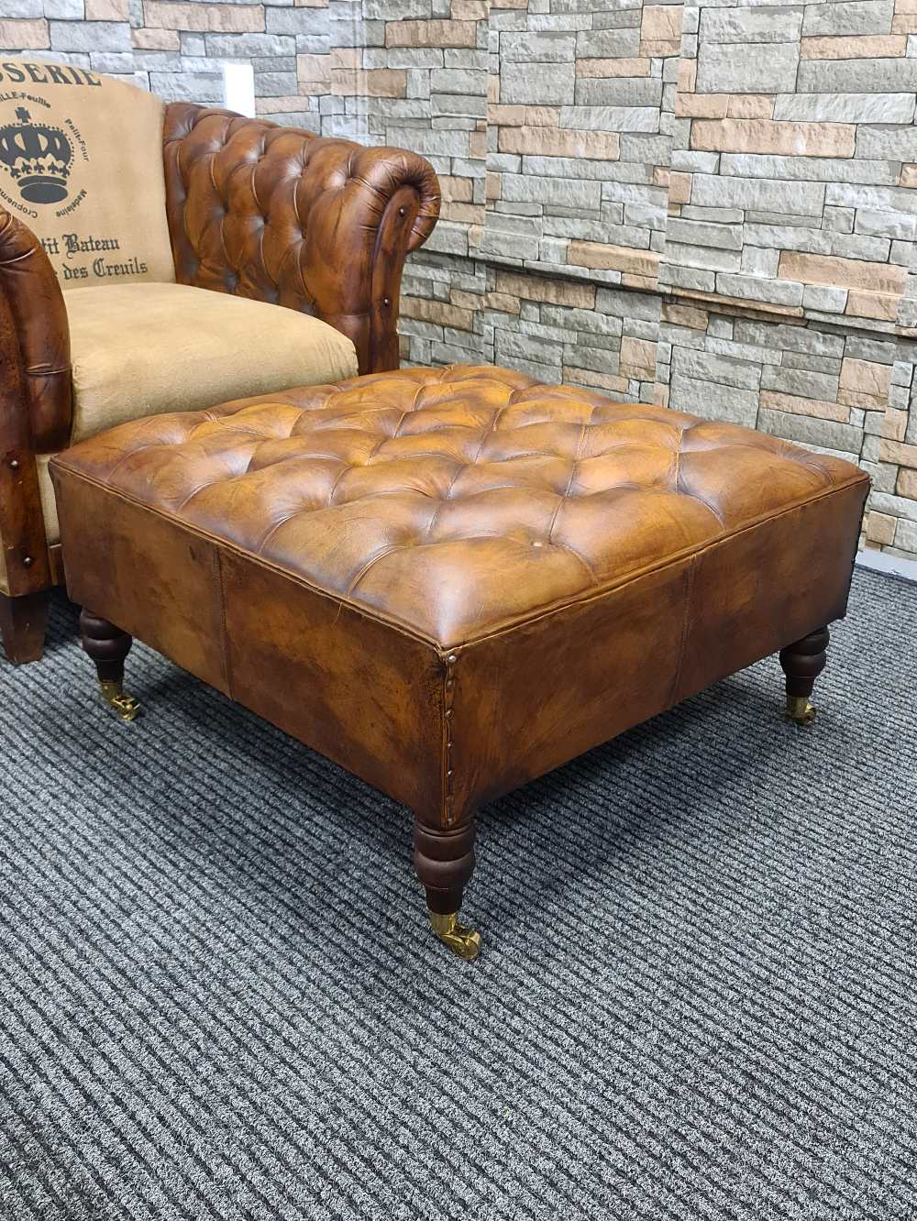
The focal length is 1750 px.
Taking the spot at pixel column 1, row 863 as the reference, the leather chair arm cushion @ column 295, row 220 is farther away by 0.82m.
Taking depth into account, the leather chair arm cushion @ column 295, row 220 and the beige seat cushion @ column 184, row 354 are 0.48m apart.
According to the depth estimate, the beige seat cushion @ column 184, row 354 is 2.99m from the camera.
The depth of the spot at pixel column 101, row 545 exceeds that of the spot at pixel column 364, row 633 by 0.37m.
